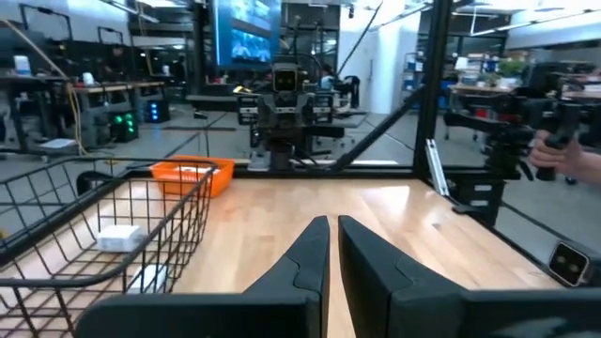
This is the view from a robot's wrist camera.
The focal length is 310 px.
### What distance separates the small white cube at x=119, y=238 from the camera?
40.7 cm

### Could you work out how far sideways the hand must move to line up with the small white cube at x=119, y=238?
left: 25.8 cm

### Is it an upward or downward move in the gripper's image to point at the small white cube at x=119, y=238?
down

